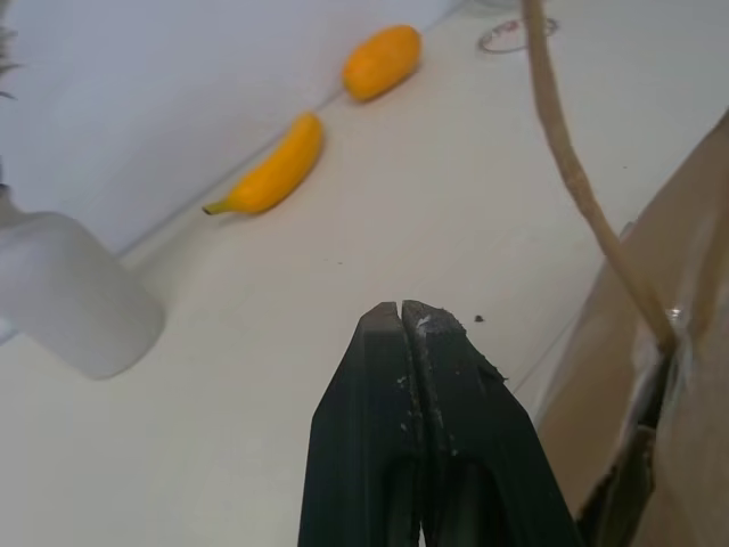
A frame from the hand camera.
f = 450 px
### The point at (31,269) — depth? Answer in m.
0.294

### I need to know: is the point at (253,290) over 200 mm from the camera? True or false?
True.

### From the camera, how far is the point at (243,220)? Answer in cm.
43.5

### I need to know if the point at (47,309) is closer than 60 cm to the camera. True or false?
True.

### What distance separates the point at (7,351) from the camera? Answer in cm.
42.0

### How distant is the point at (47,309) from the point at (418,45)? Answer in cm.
45.0

